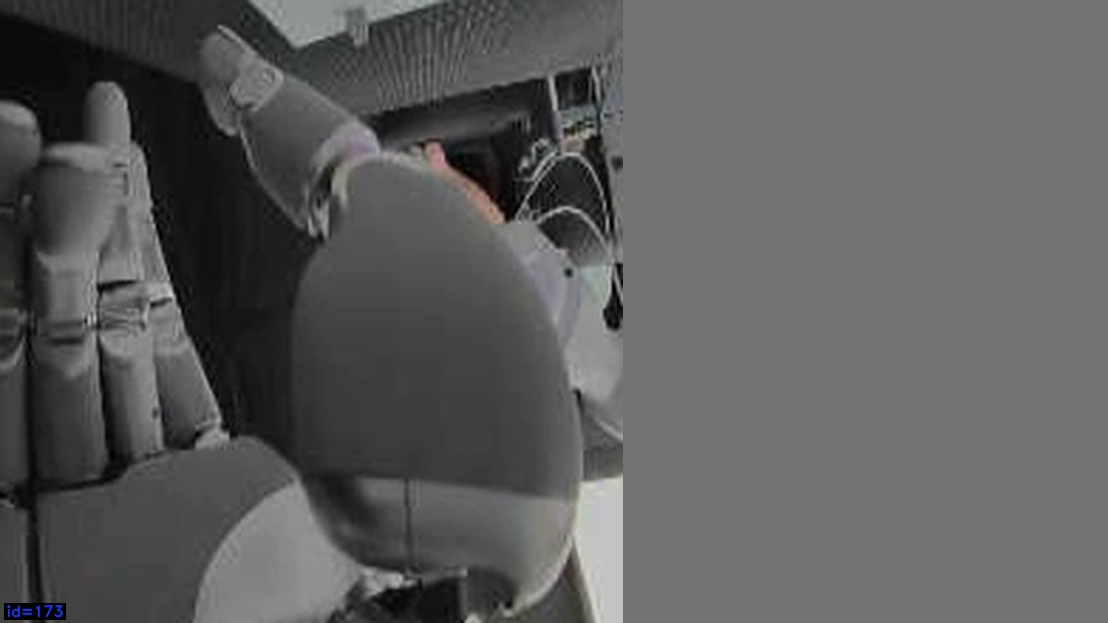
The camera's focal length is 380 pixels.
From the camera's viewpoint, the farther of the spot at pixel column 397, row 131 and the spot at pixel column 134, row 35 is the spot at pixel column 397, row 131.
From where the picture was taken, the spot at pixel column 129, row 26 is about 25.1cm away.
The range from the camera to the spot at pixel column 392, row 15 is 32.4cm.
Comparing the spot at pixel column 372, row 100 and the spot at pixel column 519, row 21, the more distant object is the spot at pixel column 372, row 100.
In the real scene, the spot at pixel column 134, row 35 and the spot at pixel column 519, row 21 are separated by 42.4cm, point to point.
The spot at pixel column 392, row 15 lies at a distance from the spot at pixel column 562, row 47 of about 33.1cm.
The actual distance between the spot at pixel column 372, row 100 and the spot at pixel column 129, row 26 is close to 48.1cm.
